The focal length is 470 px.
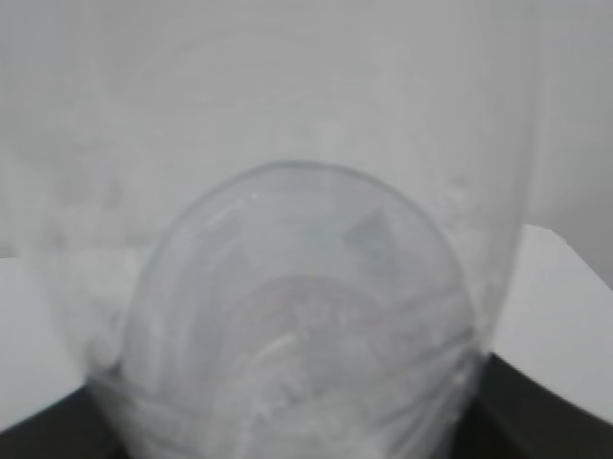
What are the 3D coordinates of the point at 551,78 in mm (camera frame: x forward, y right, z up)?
(428, 219, 120)

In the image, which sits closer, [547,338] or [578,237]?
[547,338]

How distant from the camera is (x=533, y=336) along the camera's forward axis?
0.359 meters

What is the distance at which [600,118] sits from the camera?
0.442 metres

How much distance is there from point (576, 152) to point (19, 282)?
0.518 meters

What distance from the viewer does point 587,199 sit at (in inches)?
19.36

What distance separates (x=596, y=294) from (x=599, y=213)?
0.132 metres

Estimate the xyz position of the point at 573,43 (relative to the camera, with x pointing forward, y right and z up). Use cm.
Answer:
(40.8, 22.7, 14.5)

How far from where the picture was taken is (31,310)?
1.190 feet

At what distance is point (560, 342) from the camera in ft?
1.160

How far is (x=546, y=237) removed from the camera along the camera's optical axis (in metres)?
0.475

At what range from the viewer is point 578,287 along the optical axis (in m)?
0.410

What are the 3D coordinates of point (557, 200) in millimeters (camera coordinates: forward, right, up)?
(496, 261, 12)

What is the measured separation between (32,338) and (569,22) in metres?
0.490

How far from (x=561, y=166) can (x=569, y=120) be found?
5.0 centimetres

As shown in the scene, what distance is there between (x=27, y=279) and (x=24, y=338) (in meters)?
0.068

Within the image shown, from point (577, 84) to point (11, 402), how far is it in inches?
19.88

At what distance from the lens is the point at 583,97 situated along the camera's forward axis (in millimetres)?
433

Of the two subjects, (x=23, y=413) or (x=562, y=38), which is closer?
(x=23, y=413)

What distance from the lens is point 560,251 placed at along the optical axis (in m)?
0.454
